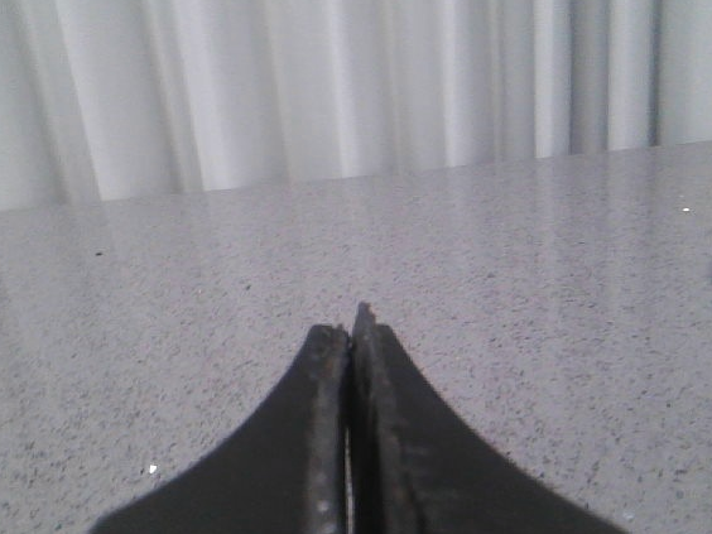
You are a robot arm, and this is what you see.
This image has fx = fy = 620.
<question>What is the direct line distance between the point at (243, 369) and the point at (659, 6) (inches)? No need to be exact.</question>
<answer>~26 in</answer>
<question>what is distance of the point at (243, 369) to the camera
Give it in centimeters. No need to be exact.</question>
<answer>~35 cm</answer>
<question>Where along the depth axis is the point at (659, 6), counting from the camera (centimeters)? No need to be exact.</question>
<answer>~71 cm</answer>
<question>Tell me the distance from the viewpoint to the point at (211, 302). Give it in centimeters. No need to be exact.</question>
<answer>~44 cm</answer>
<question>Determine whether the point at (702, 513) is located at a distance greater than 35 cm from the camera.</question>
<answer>nope</answer>
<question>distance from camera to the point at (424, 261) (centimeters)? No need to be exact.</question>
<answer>~47 cm</answer>
